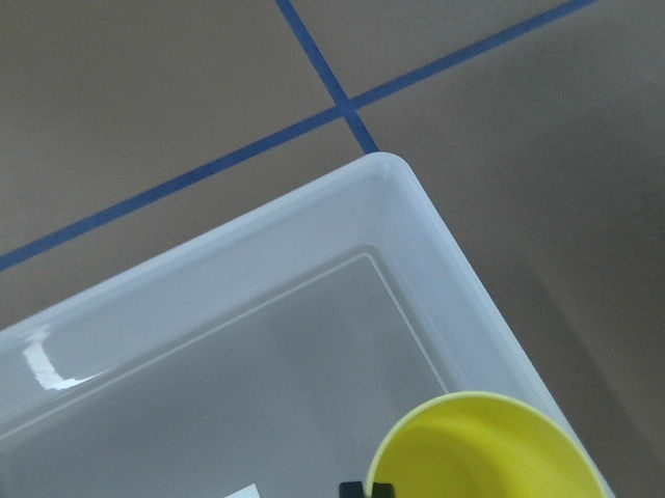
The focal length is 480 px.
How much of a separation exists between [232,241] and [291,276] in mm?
86

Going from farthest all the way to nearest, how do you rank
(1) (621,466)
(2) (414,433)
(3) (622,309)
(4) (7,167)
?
(4) (7,167), (3) (622,309), (1) (621,466), (2) (414,433)

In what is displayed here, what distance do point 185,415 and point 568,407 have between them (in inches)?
8.70

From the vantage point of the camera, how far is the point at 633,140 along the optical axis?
1.073 feet

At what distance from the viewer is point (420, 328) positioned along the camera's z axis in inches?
11.41

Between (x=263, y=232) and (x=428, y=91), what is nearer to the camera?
(x=263, y=232)

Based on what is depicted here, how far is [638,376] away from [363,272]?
172mm

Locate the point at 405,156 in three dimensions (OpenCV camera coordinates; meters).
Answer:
(0.049, -0.065, 0.327)

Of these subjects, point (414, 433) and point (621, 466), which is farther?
point (621, 466)

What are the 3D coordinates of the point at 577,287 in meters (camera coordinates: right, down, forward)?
(0.151, 0.022, 0.298)

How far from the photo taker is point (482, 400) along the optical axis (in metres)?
0.18

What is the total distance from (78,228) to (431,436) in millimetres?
252

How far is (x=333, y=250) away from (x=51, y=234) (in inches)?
7.28

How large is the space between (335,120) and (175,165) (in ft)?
0.37

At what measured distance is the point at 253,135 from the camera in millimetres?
333

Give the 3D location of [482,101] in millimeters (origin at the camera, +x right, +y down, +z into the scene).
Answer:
(105, -106, 338)

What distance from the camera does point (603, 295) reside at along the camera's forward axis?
29.7cm

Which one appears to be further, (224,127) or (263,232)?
(224,127)

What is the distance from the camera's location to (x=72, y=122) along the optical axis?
13.33 inches

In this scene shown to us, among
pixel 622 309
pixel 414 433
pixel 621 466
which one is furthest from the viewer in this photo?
pixel 622 309

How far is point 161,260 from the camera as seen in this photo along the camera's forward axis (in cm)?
20.0

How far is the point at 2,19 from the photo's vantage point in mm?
367

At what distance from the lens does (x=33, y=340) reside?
0.20 metres
